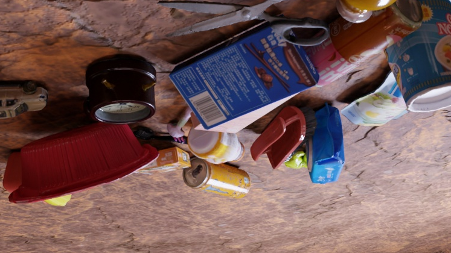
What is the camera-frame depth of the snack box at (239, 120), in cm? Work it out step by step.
Edges: (192, 118), (295, 95)
Physical size parallel to the image plane ≈ 13.9 cm
Apparent size = sqrt((295 - 192)^2 + (118 - 95)^2) = 106 px
Focal length ≈ 550 px
Depth = focal length * physical size / apparent size = 550 * 13.9 / 106 = 72.1 cm
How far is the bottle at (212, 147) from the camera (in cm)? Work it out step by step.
Edges: (187, 143), (244, 150)
Physical size parallel to the image plane ≈ 8.8 cm
Apparent size = sqrt((244 - 187)^2 + (150 - 143)^2) = 57 px
Depth = focal length * physical size / apparent size = 550 * 8.8 / 57 = 84.9 cm
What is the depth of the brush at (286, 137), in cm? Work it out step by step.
Edges: (299, 108), (254, 160)
Physical size parallel to the image plane ≈ 10.6 cm
Apparent size = sqrt((299 - 254)^2 + (160 - 108)^2) = 69 px
Depth = focal length * physical size / apparent size = 550 * 10.6 / 69 = 84.5 cm
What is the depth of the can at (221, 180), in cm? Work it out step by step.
Edges: (182, 169), (250, 186)
Physical size parallel to the image plane ≈ 12.8 cm
Apparent size = sqrt((250 - 182)^2 + (186 - 169)^2) = 70 px
Depth = focal length * physical size / apparent size = 550 * 12.8 / 70 = 100.6 cm
